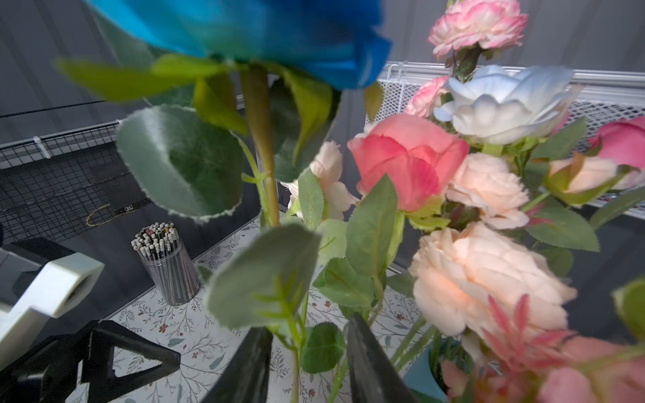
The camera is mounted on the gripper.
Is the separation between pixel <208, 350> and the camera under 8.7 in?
No

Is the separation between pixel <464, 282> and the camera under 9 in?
Yes

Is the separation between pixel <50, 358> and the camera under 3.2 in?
No

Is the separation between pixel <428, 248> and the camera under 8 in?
Yes

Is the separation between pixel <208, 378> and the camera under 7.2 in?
No

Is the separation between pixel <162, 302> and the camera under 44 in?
Yes

